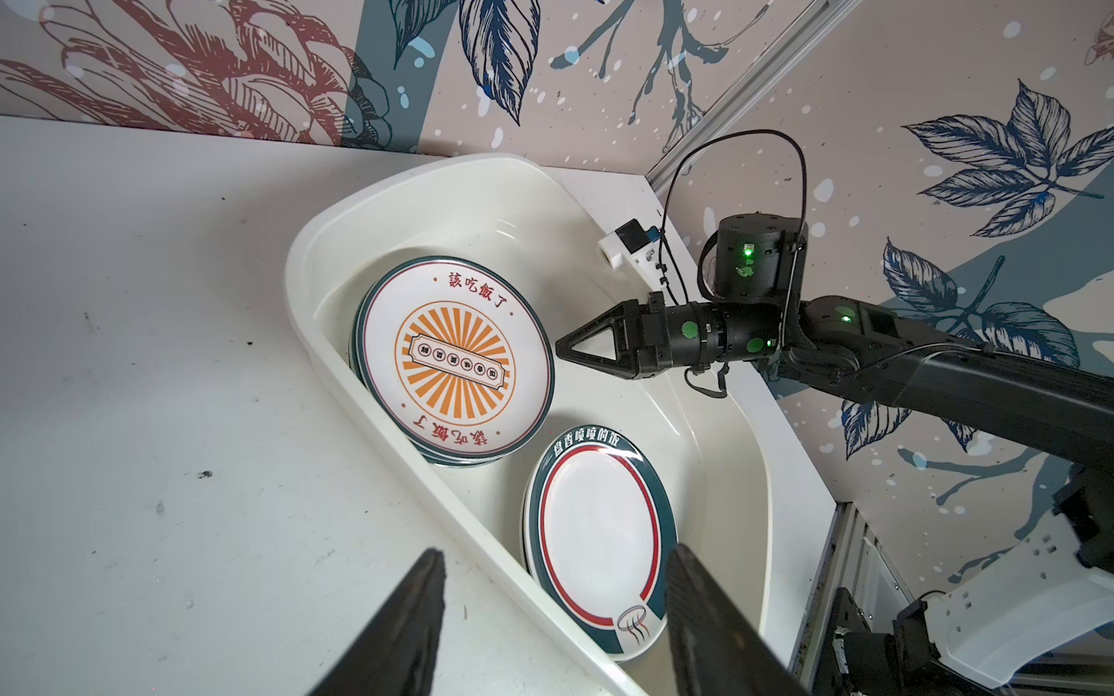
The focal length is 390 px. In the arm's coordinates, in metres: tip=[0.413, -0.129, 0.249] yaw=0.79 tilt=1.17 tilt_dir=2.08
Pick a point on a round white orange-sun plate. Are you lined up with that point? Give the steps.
Round white orange-sun plate: at (450, 344)
Going straight down, the gripper lands at: (348, 611)
Offset right in the image: about 0.029 m
Offset up in the image: about 0.191 m
Image right, in the arm's axes = (cos(yaw), sin(yaw)) = (cos(0.79), sin(0.79)) = (0.704, 0.710)
Image up, in the arm's axes = (-sin(yaw), cos(yaw)) = (-0.710, 0.704)
Move = offset right * image right + offset up * image up = 0.029 * (0.704, 0.710) + 0.191 * (-0.710, 0.704) = (-0.115, 0.155) m
Goal = tip + move = (0.413, -0.129) + (-0.115, 0.155) = (0.298, 0.026) m
Distance to move = sqrt((-0.115)^2 + 0.155^2) = 0.193 m
Lined up (within 0.02 m)? 0.193 >= 0.02, so no
